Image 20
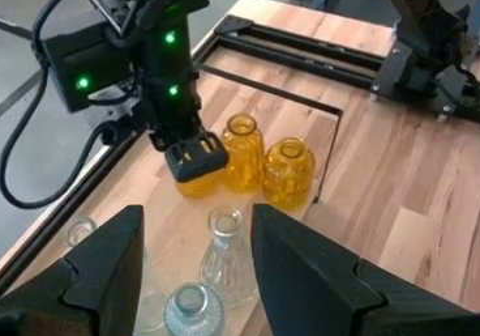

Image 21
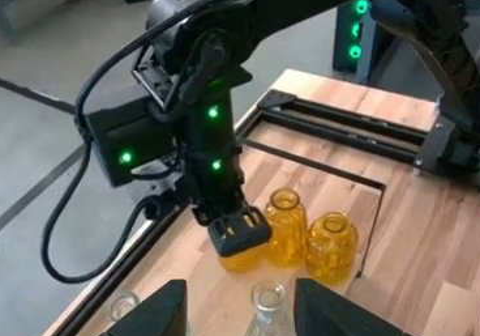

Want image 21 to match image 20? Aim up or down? down
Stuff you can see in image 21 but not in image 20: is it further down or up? up
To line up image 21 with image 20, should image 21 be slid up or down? up
